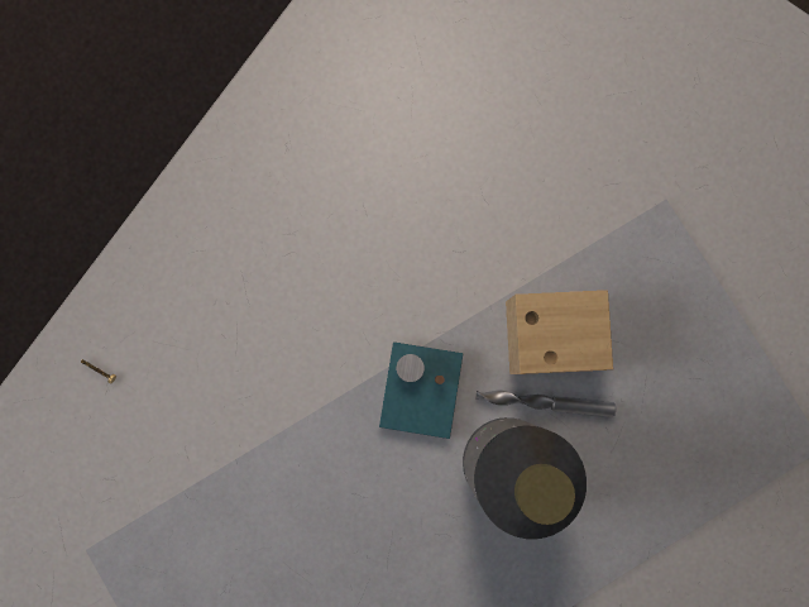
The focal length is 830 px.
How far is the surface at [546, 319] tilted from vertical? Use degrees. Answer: 90
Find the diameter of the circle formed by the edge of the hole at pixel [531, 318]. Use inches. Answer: 0.4
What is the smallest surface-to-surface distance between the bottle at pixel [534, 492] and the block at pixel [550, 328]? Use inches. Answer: 1.2
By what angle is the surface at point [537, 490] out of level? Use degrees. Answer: 0
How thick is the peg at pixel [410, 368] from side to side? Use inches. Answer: 0.8
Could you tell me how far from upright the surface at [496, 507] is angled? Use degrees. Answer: 30
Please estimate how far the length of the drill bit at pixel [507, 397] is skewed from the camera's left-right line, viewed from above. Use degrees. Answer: 6
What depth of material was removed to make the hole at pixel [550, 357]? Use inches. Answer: 0.3
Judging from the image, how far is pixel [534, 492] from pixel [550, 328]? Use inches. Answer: 5.8
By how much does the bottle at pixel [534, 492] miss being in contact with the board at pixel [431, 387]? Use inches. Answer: 0.5
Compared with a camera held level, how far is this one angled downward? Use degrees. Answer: 85
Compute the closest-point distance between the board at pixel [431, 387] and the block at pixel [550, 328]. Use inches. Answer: 1.3
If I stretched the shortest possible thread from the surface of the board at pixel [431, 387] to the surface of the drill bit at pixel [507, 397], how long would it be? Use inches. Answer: 0.6
